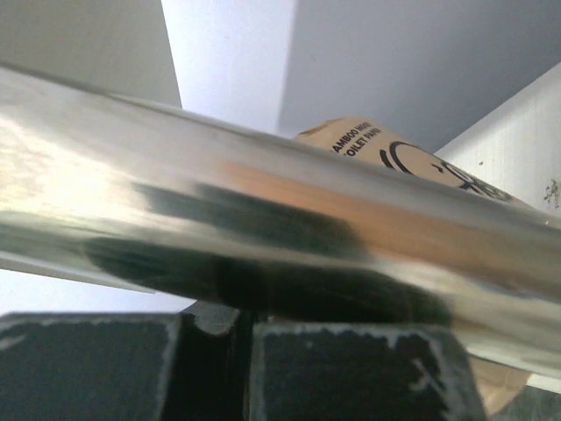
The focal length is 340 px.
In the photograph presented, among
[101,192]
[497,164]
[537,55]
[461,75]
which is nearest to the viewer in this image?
[101,192]

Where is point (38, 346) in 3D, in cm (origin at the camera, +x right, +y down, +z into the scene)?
(-2.4, 1.3, 3.4)

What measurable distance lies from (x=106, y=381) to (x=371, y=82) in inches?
17.86

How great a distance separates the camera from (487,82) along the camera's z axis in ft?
1.153

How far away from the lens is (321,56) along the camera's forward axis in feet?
1.352

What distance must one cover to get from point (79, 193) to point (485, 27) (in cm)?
36.2

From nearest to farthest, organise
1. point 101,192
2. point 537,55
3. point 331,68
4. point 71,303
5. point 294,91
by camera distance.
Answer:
point 101,192 < point 537,55 < point 331,68 < point 294,91 < point 71,303

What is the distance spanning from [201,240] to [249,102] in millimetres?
499

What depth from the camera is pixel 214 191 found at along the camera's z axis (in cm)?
6.5

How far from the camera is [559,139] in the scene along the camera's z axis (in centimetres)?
21.0

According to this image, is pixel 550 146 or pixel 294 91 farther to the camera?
pixel 294 91

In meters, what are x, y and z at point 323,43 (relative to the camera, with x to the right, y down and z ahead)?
(0.050, -0.194, 0.392)

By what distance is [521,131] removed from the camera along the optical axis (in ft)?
0.804

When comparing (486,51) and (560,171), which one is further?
(486,51)

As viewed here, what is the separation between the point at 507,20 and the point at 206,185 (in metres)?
0.343

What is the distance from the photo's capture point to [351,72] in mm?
425

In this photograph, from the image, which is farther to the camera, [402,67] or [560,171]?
[402,67]

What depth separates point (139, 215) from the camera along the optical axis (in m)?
0.065

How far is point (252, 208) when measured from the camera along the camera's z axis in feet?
0.213

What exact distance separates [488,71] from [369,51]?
0.124 meters

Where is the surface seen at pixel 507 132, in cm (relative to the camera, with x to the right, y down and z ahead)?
(17.4, -6.2, 26.0)

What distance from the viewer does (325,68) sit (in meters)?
0.430

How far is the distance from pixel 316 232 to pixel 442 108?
41.1 cm
